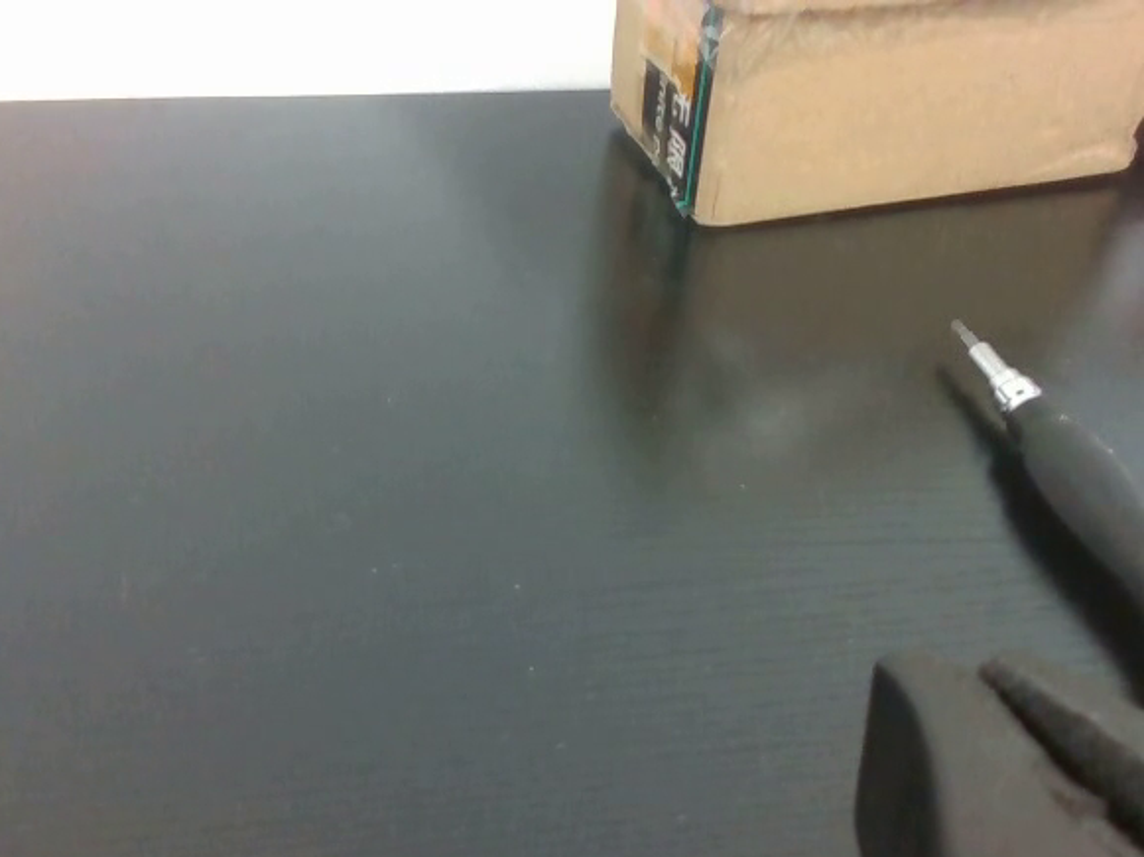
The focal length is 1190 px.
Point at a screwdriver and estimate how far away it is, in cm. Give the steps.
Position in the image: (1076, 471)
Edge pixels: (1032, 480), (1088, 431)
Span in the image = √((1088 − 1032)² + (480 − 431)²) = 74 px
Actual span ≈ 2.1 cm
Depth = focal length × actual span / span in the image = 1190 × 2.1 / 74 = 33.8 cm
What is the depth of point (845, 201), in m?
0.47
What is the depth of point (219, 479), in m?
0.34
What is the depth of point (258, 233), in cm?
45.7
